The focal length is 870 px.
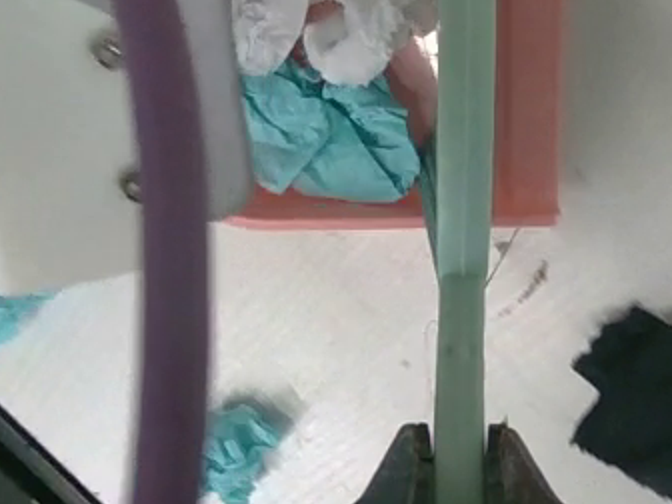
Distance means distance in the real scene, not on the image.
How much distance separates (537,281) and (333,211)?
0.247ft

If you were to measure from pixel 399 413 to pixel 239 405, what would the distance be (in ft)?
0.228

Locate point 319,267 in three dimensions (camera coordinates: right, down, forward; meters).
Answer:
(-0.005, 0.006, 0.320)

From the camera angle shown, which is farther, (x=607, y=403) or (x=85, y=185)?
(x=607, y=403)

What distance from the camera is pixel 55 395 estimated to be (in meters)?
0.395

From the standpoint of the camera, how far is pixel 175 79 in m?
0.101

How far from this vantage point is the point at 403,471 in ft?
0.373

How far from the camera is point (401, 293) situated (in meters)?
0.309

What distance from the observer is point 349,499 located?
352 mm

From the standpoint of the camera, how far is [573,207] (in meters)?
0.274

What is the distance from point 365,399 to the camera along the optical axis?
1.087ft

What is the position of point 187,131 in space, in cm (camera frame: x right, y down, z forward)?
(-1.5, -1.3, 9.9)

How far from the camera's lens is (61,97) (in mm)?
134

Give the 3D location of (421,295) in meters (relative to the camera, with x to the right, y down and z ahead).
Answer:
(0.031, 0.016, 0.307)

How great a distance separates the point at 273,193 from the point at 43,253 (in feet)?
0.421

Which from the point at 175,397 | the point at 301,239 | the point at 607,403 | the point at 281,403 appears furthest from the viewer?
the point at 281,403

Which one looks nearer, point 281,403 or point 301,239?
point 301,239

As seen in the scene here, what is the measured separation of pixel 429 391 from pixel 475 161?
0.212m

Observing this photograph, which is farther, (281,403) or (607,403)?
(281,403)

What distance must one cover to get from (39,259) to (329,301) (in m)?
0.189

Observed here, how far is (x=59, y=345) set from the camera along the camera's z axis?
0.383 meters

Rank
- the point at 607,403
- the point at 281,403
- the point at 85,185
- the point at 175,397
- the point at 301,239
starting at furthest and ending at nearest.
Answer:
the point at 281,403
the point at 301,239
the point at 607,403
the point at 85,185
the point at 175,397

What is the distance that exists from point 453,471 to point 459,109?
0.052 m
